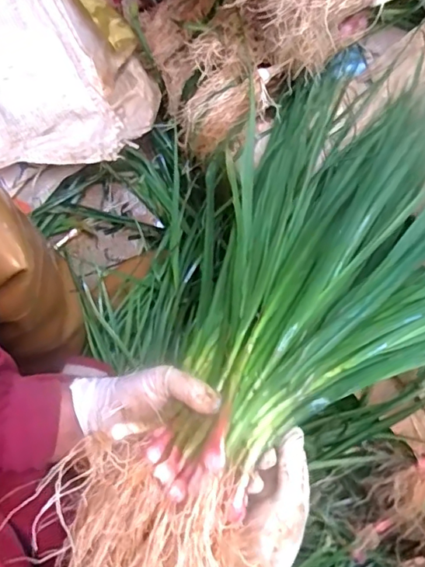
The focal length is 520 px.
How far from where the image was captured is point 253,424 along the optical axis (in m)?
0.393

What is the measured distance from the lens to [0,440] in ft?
1.279

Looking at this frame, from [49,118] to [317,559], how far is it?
677 mm

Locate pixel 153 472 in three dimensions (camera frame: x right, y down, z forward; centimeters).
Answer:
(-3.9, 12.1, 35.0)

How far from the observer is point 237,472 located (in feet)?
1.251

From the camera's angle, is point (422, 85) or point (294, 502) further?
point (422, 85)

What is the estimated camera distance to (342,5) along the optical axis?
482 millimetres

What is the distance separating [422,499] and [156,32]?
672 millimetres

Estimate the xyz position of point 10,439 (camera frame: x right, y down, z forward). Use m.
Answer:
(-0.151, 0.113, 0.396)

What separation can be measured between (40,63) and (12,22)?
7.5 cm

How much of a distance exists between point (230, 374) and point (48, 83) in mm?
532

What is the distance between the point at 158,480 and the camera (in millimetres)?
350

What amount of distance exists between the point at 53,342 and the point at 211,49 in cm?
37.6

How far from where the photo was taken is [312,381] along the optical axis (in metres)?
0.408

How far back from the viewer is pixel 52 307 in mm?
501

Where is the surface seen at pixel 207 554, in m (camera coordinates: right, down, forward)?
(-0.004, 0.164, 0.335)

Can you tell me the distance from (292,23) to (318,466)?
0.486m

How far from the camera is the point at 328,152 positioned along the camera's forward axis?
58.9 cm

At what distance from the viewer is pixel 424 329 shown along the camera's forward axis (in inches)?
17.44
